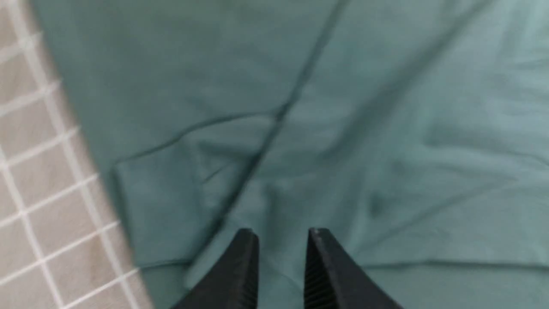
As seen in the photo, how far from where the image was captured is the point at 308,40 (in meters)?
0.319

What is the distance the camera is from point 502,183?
335 mm

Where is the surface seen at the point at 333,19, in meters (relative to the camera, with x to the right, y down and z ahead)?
(0.046, -0.113, 0.313)

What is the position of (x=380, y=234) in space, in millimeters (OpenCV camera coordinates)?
(85, 62, 318)

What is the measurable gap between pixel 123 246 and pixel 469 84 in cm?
31.8

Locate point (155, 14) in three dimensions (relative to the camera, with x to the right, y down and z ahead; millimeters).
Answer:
(-101, -120, 324)

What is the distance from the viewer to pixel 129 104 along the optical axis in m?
0.313

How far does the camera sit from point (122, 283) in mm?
294

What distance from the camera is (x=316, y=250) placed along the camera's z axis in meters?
0.099

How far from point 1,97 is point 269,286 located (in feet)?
0.845

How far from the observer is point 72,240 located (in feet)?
0.970

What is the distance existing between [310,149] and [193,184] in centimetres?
10.0

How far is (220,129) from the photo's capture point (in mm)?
318

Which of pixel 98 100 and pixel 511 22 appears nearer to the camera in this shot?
pixel 98 100

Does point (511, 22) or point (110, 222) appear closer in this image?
point (110, 222)

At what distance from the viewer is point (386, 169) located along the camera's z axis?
1.070 feet

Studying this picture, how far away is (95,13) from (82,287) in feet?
0.714

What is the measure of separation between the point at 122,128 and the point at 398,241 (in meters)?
0.241

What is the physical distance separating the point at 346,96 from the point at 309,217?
105 millimetres

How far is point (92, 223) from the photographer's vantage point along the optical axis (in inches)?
11.75

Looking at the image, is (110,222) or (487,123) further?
(487,123)
